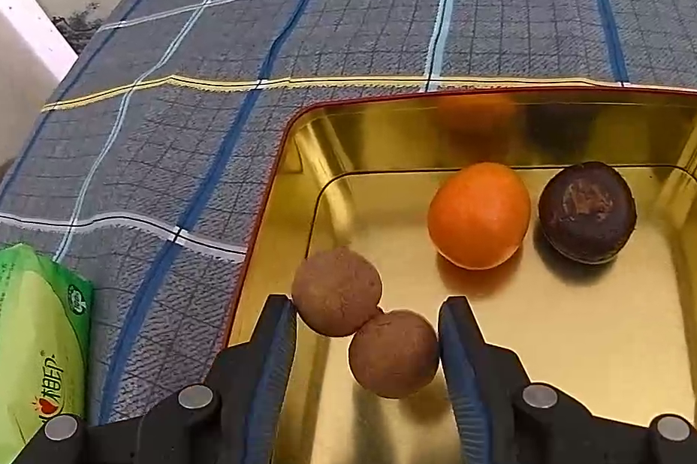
Q1. Checking: how far is the green tissue pack from my camera right now? Reply in plain English.
A1. Maybe 14.2 cm.

Q2. In the actual world, the dark fruit seen at (588, 207) is how far from the orange seen at (480, 211)? Reply in plain English.
A2. 4.1 cm

Q3. Looking at the picture, what's the actual width of the orange seen at (480, 211)? Reply in plain English.
A3. It's about 3.8 cm across.

